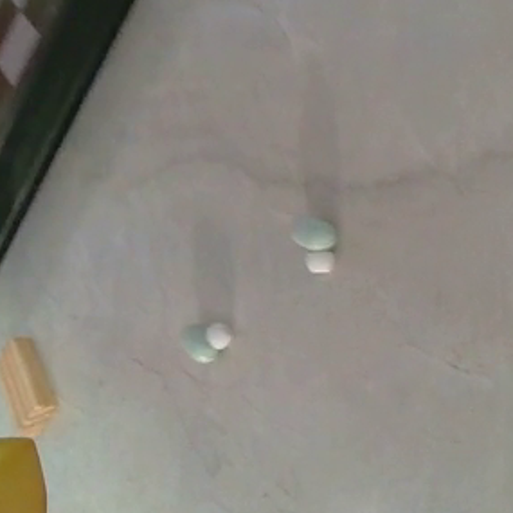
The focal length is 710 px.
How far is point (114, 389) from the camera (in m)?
0.400
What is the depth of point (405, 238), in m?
0.285
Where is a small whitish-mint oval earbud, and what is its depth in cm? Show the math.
Position in the image: (312, 233)
Edges: (292, 234), (337, 234)
Size in the image = 337 - 292 = 45 px
Physical size ≈ 2.0 cm
Distance from the camera = focal length × physical size / size in the image = 710 × 2.0 / 45 = 31.6 cm
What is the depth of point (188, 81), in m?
0.405
